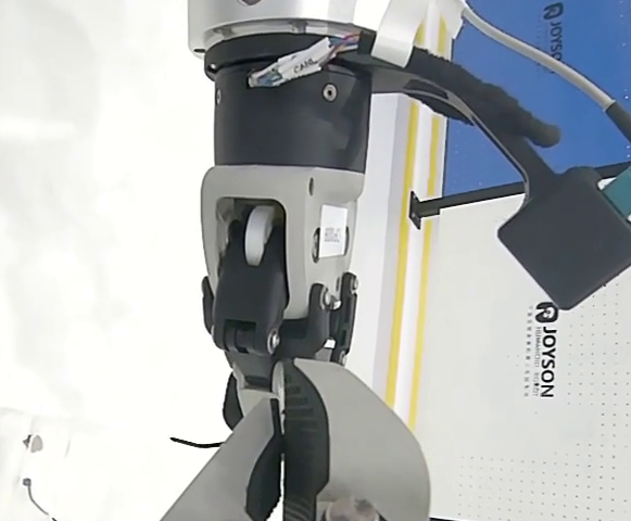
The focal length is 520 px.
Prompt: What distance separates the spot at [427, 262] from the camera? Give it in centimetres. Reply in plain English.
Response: The spot at [427, 262] is at a depth of 223.6 centimetres.

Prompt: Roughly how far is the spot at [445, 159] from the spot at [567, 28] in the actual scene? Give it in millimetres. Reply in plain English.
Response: The spot at [445, 159] and the spot at [567, 28] are 704 millimetres apart.

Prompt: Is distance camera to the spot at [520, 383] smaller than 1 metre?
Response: No.

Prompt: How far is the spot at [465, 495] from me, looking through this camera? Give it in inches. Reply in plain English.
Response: In this image, the depth of the spot at [465, 495] is roughly 72.8 inches.

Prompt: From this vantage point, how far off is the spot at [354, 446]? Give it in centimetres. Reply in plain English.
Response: The z-distance from the camera to the spot at [354, 446] is 9.9 centimetres.

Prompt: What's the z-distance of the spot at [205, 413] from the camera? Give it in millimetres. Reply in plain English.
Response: The spot at [205, 413] has a depth from the camera of 448 millimetres.

